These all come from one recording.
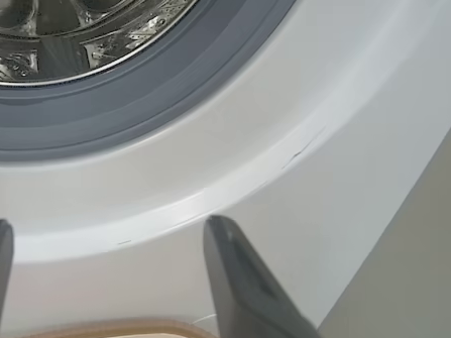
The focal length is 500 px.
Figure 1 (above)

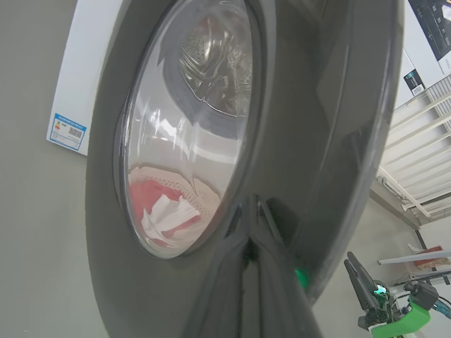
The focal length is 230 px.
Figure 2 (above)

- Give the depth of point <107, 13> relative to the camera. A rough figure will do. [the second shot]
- about 36 cm
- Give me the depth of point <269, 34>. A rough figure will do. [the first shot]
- about 29 cm
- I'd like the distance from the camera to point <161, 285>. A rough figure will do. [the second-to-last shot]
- about 39 cm
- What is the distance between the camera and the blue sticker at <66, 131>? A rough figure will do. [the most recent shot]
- about 58 cm
